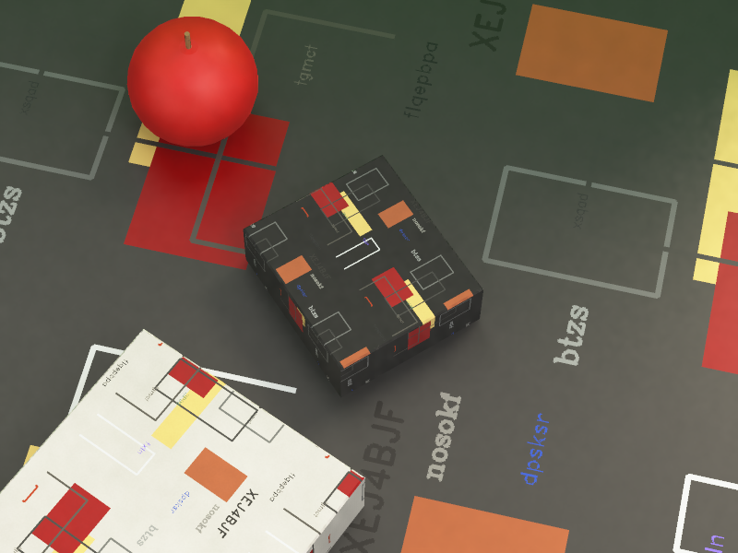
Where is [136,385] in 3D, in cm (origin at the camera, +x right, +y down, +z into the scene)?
(-9.9, 4.6, 82.8)

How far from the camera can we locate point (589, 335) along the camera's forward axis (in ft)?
2.883

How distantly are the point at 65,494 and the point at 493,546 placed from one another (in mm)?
182

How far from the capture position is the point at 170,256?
896 millimetres

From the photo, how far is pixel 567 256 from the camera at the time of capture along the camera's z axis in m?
0.898

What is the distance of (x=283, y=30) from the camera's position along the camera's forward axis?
0.957 metres

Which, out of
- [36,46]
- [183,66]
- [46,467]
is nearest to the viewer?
[46,467]

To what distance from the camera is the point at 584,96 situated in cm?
94.1

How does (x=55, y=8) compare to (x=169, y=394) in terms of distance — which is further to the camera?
(x=55, y=8)

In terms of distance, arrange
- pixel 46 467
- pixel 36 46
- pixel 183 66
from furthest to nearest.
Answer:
1. pixel 36 46
2. pixel 183 66
3. pixel 46 467

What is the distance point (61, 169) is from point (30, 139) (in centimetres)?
2.3

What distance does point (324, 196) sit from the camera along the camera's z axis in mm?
878

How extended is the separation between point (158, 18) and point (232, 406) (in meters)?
0.232

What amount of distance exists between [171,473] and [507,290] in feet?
0.598

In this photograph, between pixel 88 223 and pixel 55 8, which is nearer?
pixel 88 223

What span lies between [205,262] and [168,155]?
0.061 m

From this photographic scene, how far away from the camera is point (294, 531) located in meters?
0.798

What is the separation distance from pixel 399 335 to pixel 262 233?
0.079m

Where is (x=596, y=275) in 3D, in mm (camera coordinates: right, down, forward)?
(104, -1, 894)

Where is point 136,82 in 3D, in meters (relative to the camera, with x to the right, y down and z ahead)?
(-0.106, -0.089, 0.890)

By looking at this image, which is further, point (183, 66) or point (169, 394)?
point (183, 66)

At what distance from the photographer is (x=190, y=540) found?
795mm

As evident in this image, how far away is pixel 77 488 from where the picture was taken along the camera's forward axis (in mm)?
806
